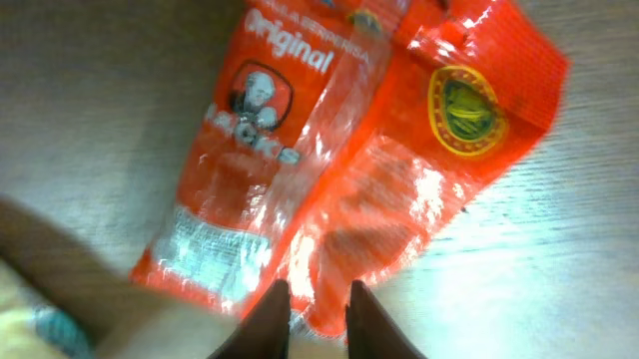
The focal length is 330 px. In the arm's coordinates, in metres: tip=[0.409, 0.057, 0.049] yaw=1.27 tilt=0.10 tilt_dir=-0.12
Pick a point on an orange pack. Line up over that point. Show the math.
Orange pack: pixel (278, 220)
Spot straight below the gripper: (315, 240)
Error right in the image ≈ -0.012 m
Error up in the image ≈ 0.010 m
Image right, in the arm's axes = (cos(yaw), sin(yaw)) = (cos(1.27), sin(1.27)) = (0.296, 0.955)
Image up, in the arm's axes = (-sin(yaw), cos(yaw)) = (-0.955, 0.296)
Move = error right * image right + error up * image up = -0.012 * (0.296, 0.955) + 0.010 * (-0.955, 0.296) = (-0.013, -0.009) m
Target = tip + move = (0.409, 0.057) + (-0.013, -0.009) = (0.396, 0.048) m
Distance to move = sqrt((-0.013)^2 + (-0.009)^2) = 0.016 m
Lined up already (within 0.02 m)? 0.016 < 0.02, so yes
